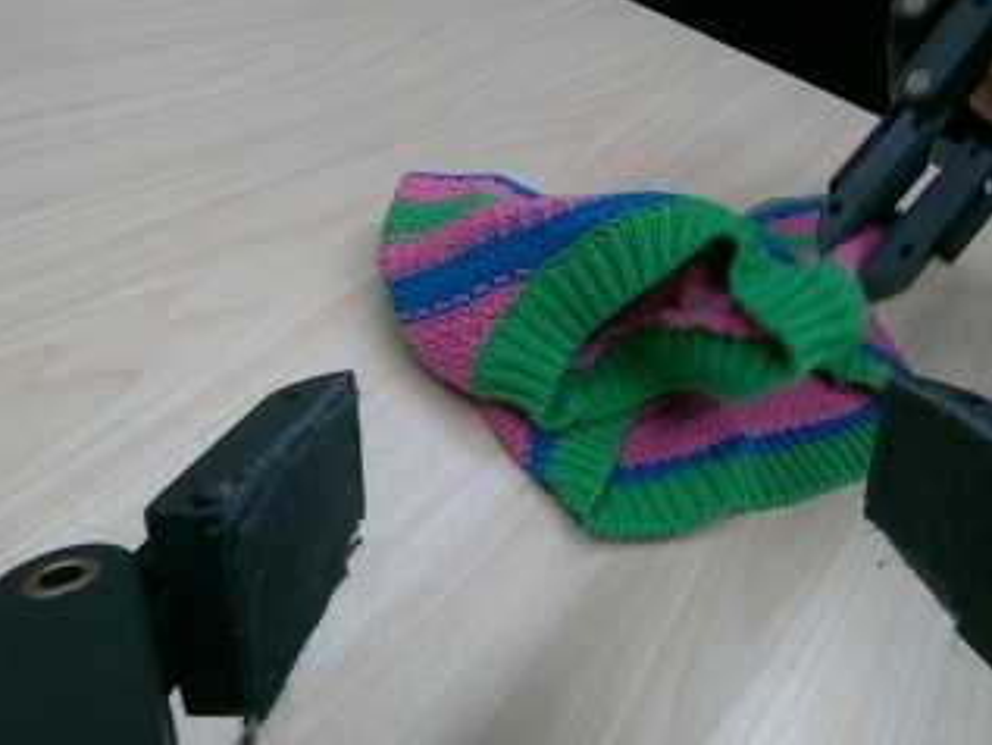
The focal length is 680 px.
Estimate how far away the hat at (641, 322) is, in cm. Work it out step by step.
Physical span ≈ 9.1 cm
Edges: (626, 540), (651, 193)
Span in the image = sqrt((651 - 626)^2 + (540 - 193)^2) = 348 px
Distance from the camera = focal length * physical span / span in the image = 680 * 9.1 / 348 = 17.8 cm
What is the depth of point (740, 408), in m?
0.212
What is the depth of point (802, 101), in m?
0.441
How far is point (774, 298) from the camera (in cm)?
15.7
